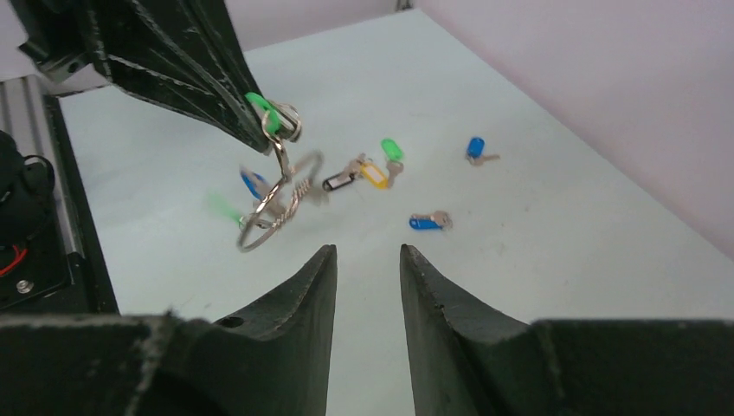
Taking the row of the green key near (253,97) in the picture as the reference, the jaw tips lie below it.
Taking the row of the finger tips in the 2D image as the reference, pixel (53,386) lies below it.
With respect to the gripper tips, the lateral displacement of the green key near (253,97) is 5.6 cm left.
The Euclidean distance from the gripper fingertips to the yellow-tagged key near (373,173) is 38.7 cm.
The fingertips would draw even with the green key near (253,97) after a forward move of 7.4 cm.
